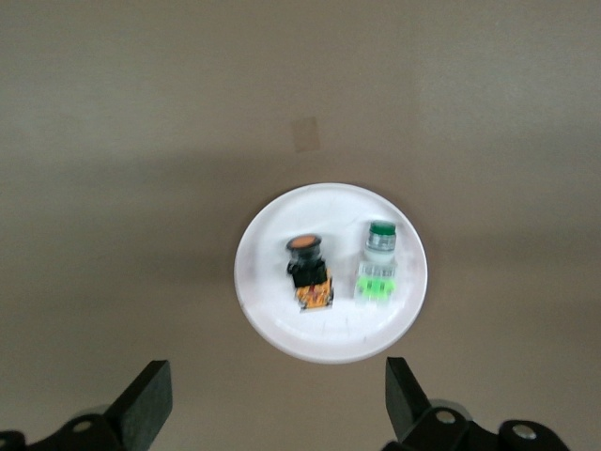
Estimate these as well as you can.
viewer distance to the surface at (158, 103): 33.3 centimeters
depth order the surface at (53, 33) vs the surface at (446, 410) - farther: the surface at (53, 33)
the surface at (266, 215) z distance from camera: 34.6 centimeters
